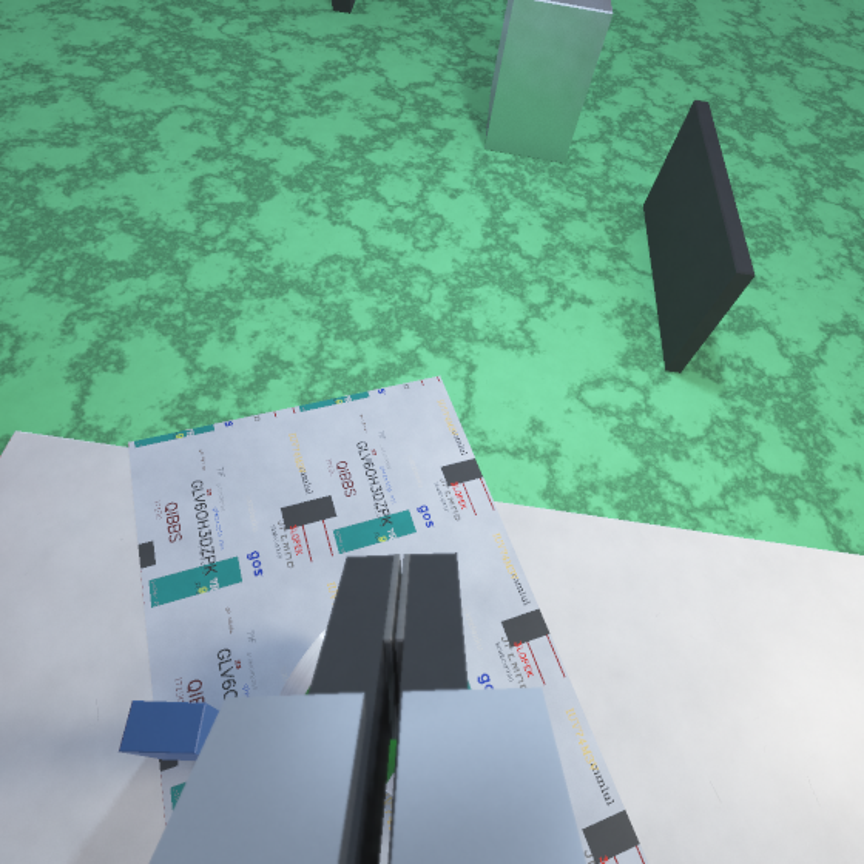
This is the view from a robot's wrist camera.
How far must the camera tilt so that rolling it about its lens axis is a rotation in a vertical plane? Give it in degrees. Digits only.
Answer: 58
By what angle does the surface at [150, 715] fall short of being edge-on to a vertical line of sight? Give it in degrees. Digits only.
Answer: 90
